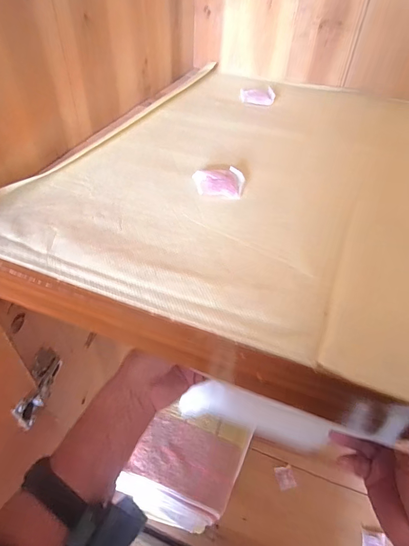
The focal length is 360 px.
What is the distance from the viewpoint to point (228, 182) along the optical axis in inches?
11.79

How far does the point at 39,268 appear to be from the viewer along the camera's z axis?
22.9 cm

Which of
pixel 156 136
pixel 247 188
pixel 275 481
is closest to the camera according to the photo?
pixel 247 188

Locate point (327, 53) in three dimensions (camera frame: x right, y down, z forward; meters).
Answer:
(0.160, -0.284, 0.465)

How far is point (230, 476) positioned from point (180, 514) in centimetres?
11.0

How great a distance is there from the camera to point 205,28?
50.6cm

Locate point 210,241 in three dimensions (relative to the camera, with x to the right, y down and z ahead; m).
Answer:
(0.005, -0.023, 0.256)

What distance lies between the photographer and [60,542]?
11.39 inches

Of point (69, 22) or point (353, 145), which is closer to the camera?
point (69, 22)

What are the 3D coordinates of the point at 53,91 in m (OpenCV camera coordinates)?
(-0.130, -0.155, 0.306)

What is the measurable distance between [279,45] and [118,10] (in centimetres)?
22.8

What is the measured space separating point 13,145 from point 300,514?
839 millimetres

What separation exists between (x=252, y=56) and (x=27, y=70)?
0.340 metres

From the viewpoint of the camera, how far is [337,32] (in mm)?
449

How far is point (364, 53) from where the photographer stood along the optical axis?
1.482 feet

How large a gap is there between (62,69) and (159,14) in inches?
7.44

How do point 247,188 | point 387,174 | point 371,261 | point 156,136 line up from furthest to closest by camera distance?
point 156,136 → point 387,174 → point 247,188 → point 371,261

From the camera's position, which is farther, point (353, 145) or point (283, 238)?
point (353, 145)

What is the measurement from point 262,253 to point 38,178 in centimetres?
19.5

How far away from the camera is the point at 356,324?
203 millimetres

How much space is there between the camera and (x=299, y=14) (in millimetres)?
450

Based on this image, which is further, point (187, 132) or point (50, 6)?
point (187, 132)

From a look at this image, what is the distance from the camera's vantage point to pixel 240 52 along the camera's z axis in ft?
1.673
